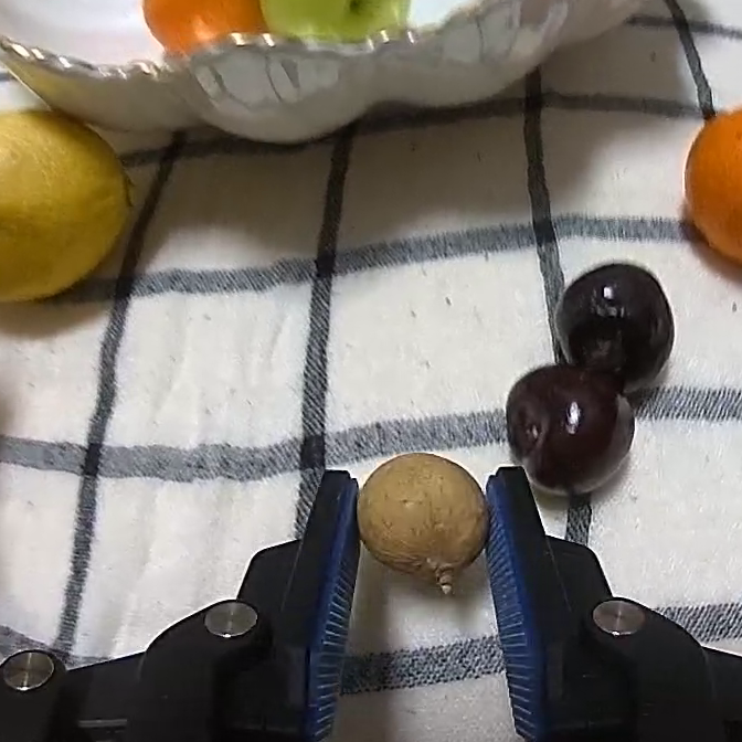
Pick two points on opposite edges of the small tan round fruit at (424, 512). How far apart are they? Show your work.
Real span ≈ 2.1 cm
Opposite edges: (398, 570), (448, 461)
Span in the image = sqrt((448 - 398)^2 + (570 - 461)^2) = 120 px
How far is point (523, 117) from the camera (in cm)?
21.0
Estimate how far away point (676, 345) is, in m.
0.16
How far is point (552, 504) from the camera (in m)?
0.14
